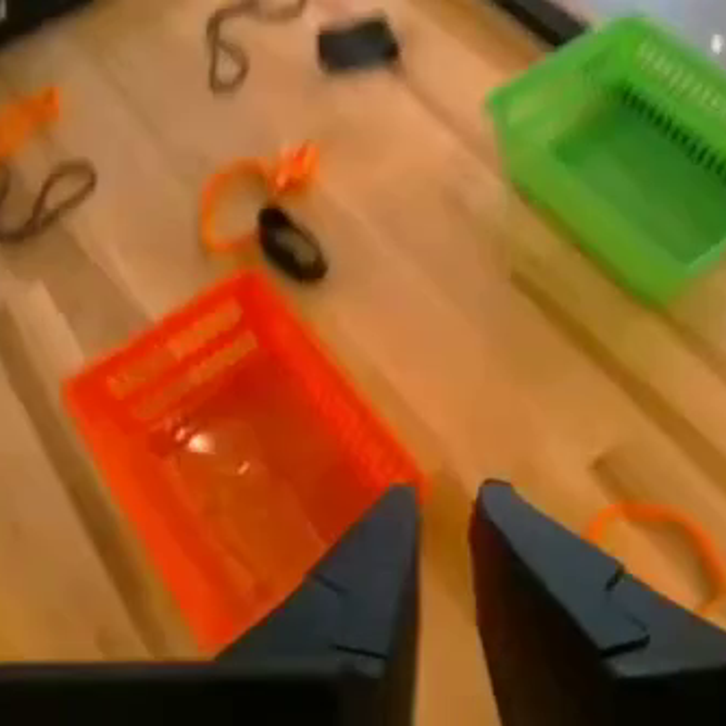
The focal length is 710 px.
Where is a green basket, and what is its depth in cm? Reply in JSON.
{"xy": [655, 153], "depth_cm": 42.4}
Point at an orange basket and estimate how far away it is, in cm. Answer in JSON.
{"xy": [248, 455], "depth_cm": 36.8}
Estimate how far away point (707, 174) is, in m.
0.413
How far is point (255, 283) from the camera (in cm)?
35.2
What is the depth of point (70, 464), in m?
0.379
